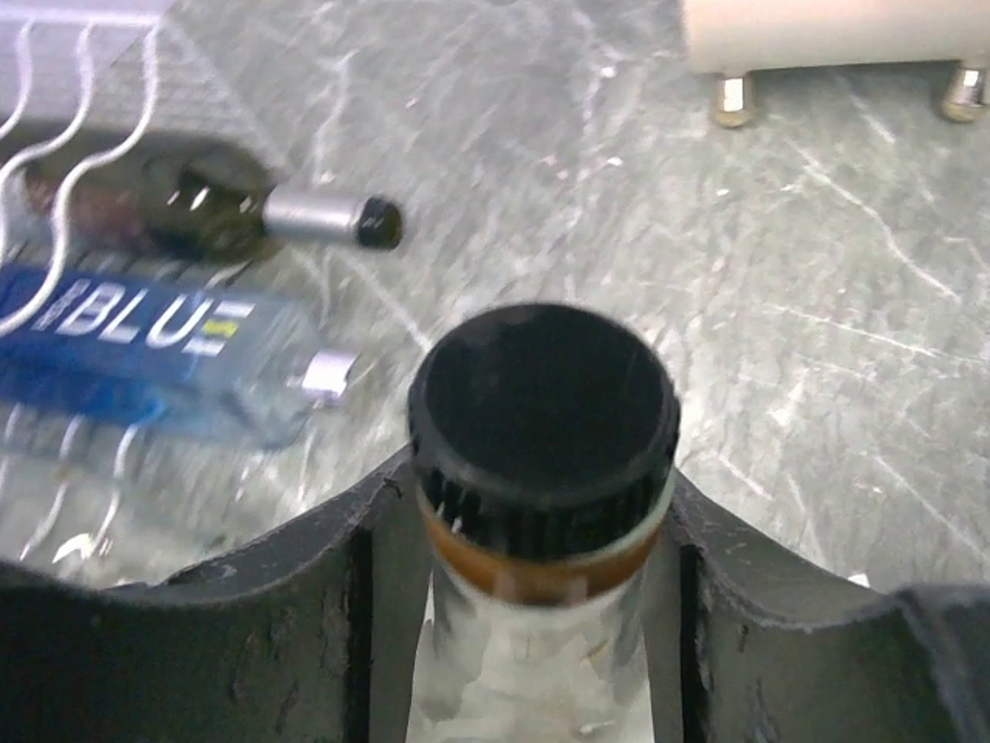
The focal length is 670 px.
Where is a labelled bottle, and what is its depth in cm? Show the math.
Pixel: (506, 494)
Endpoints: (426, 523), (659, 523)
Span in the image = 659 - 426 = 233 px
Real span: about 3.4 cm
Distance = focal length * real span / span in the image = 670 * 3.4 / 233 = 9.8 cm
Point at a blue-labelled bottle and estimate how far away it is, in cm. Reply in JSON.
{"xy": [197, 362], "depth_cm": 29.6}
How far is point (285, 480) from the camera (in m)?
0.35
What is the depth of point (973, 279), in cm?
32.9
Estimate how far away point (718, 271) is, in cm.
35.5
